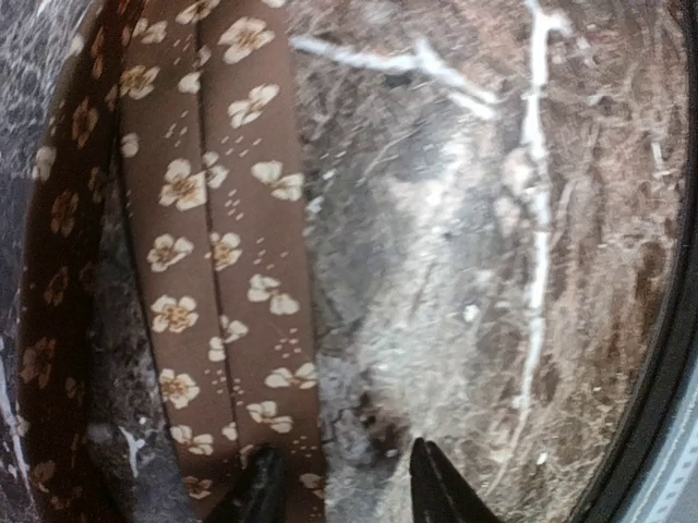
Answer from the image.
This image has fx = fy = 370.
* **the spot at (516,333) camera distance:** 106 mm
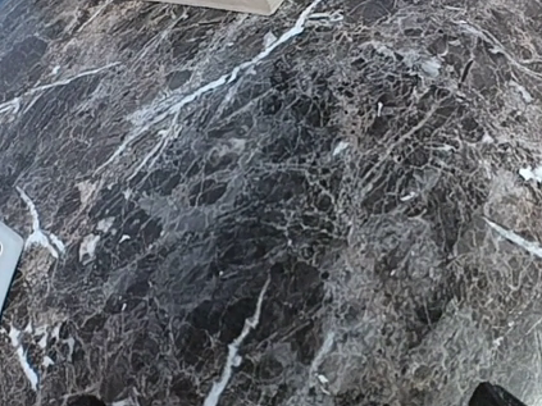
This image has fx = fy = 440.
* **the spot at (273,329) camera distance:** 175 mm
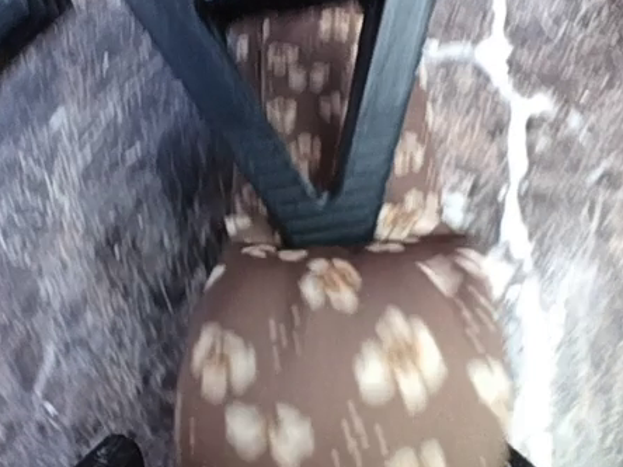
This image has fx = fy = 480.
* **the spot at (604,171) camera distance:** 138 mm
